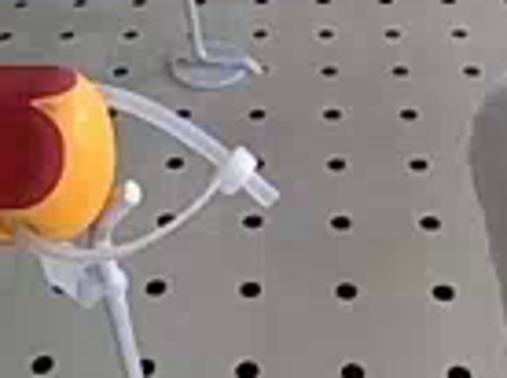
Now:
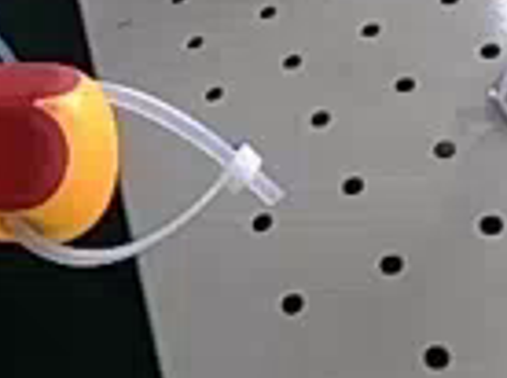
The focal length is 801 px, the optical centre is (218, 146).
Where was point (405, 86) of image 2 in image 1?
[51, 363]
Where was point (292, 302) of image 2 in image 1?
out of view
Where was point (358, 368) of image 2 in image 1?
out of view
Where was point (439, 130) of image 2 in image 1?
out of view
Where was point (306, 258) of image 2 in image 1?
out of view
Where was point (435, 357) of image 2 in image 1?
out of view
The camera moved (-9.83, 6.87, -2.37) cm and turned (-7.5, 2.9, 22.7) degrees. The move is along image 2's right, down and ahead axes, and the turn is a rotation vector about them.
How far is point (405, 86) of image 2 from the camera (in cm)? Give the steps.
Match in image 1: (51, 363)
Lens distortion: small
Without the rotation = (51, 363) rotated by (7.5, -2.9, -22.7) degrees = (90, 312)
Shift in x = 90 - 405 = -315 px
Pixels from centre = 90 - 218 = -128 px
Depth = (focal length · move right - pixels from centre · move ahead) / shift = (801 · (-9.83) - (-128) · (-2.37)) / (-315) = (-7873.83 - 303.36) / (-315) = -8177.19 / (-315) = 26.0 cm
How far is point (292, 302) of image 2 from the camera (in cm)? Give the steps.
Match in image 1: out of view, so can't triangulate
Depth ≈ 22.1 cm
